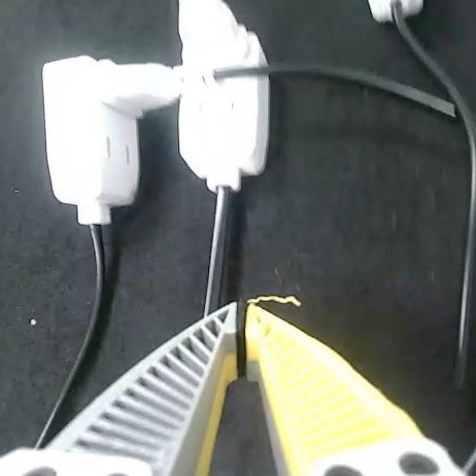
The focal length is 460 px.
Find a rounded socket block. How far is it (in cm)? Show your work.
Position in the image: (223, 104)
Edge pixels: (182, 95), (269, 95)
Size in the image = 269 - 182 = 87 px
True size ≈ 3.2 cm
Depth = focal length * true size / size in the image = 460 * 3.2 / 87 = 16.9 cm
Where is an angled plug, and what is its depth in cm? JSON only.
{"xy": [91, 139], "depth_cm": 16.6}
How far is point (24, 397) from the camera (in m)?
0.173
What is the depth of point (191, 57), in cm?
16.4
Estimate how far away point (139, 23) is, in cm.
21.5
